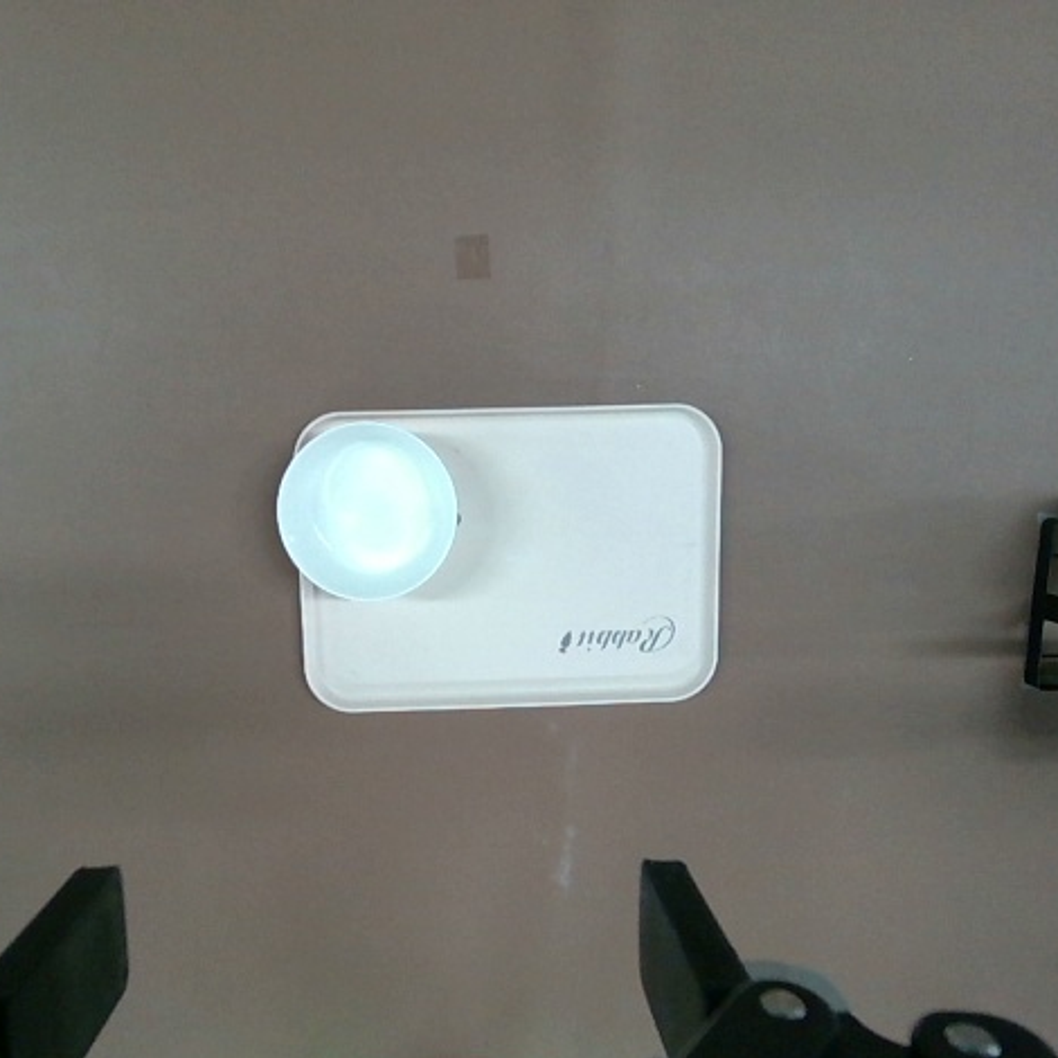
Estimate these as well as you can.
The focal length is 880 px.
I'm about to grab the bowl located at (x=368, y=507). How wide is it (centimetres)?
12.0 centimetres
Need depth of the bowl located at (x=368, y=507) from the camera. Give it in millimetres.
613 millimetres
